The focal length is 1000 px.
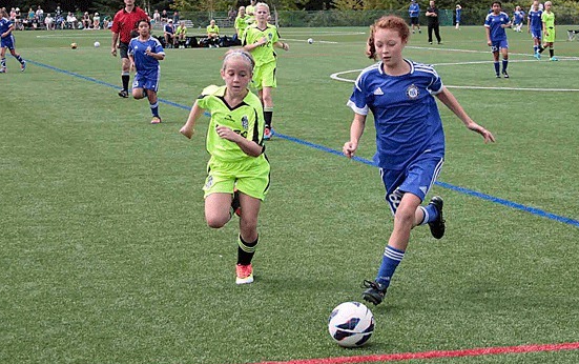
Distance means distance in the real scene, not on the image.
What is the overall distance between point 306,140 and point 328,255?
22.3 ft

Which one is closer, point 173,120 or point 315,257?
point 315,257

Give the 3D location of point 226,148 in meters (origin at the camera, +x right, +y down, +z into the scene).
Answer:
(-0.45, -0.23, 7.10)

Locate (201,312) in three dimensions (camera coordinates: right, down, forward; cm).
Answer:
(-56, 82, 632)

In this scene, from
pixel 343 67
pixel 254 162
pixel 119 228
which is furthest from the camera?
pixel 343 67

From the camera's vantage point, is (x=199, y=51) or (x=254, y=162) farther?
(x=199, y=51)

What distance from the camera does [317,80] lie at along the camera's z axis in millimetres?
25553

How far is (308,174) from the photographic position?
11635 mm

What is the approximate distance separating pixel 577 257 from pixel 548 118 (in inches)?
368

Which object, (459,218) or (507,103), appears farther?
(507,103)

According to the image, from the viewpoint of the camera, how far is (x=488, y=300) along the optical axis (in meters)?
6.51

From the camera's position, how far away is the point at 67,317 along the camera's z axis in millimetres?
6231

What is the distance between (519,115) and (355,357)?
12316 millimetres

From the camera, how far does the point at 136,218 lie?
9.22 metres

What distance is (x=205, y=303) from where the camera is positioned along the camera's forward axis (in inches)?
257

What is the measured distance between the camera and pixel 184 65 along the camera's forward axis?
108 ft

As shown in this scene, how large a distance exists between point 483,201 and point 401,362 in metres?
4.68

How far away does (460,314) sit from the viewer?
6224mm

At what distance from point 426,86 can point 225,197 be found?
1590 mm

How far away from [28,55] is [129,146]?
29.3 metres

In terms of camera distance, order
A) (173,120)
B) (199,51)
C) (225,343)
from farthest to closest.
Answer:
(199,51) > (173,120) > (225,343)

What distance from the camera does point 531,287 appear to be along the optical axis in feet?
22.3

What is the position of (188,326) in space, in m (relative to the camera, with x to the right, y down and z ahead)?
(-0.61, 0.87, 6.03)
